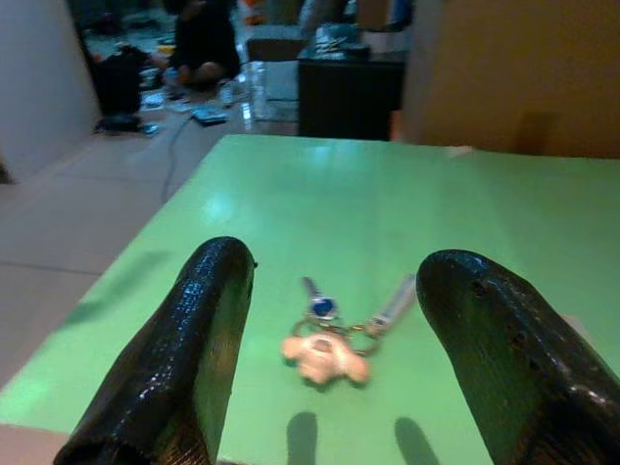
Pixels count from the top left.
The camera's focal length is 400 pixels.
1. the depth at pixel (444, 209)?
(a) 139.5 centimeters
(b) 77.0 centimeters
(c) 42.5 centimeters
(c) 42.5 centimeters
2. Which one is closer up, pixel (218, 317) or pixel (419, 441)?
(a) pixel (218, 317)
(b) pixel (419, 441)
(a) pixel (218, 317)
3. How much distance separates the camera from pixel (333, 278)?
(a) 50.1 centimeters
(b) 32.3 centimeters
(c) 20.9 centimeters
(b) 32.3 centimeters
